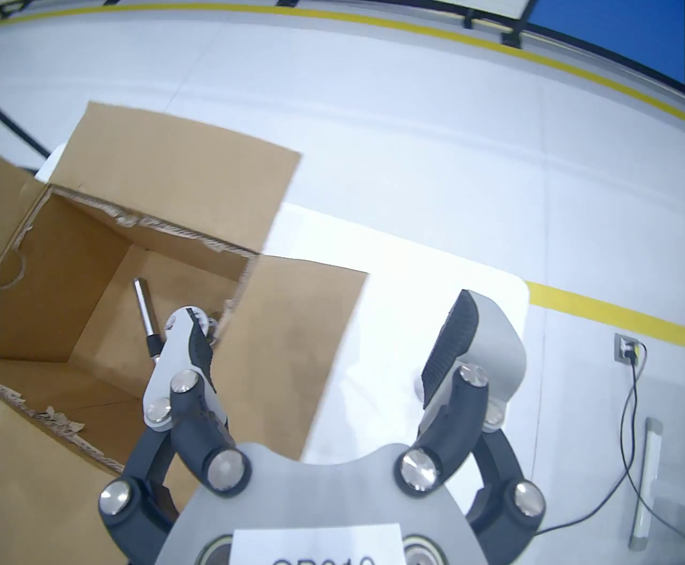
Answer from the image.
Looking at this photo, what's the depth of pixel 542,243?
41.9 inches
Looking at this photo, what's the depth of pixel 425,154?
47.1 inches
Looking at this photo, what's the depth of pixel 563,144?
47.6 inches
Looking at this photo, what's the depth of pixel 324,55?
54.5 inches
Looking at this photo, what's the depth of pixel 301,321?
9.7 inches
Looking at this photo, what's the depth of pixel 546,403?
34.2 inches
